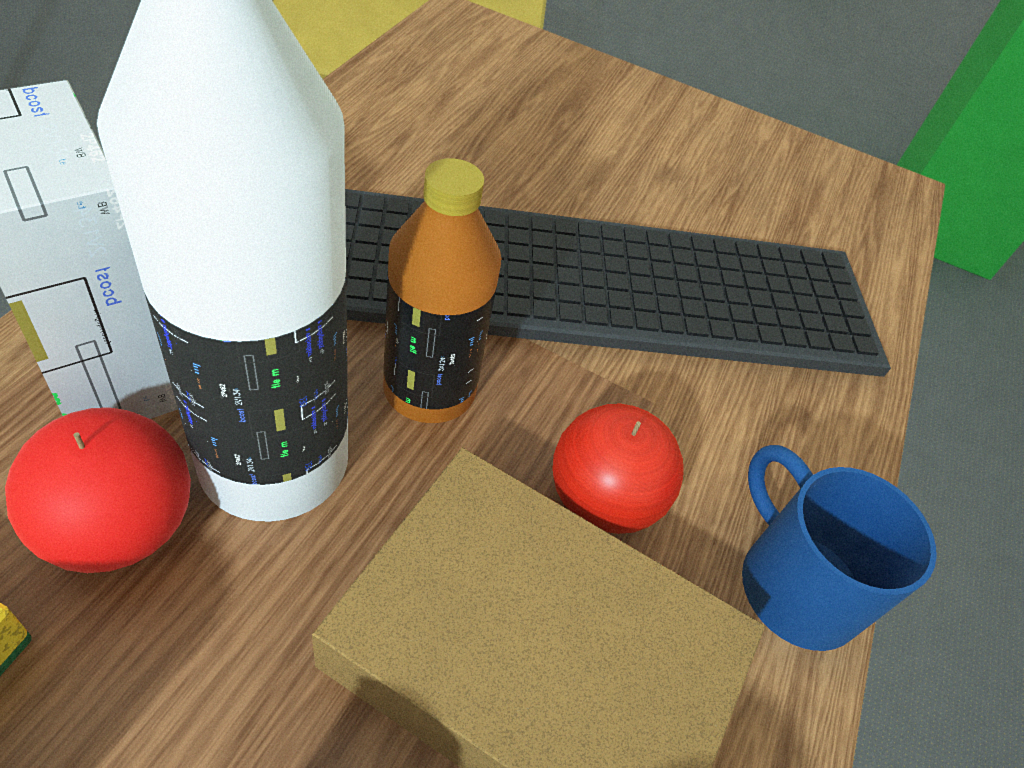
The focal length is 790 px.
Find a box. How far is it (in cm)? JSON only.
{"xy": [73, 259], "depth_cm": 37.2}
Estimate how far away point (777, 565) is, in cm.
43.3
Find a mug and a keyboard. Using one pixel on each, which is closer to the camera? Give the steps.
Mug: pixel (848, 536), depth ~ 47.6 cm
Keyboard: pixel (642, 288), depth ~ 59.7 cm
Depths: 47.6 < 59.7
Closer to the camera: mug
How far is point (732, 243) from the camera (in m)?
0.648
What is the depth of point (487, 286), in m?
0.431
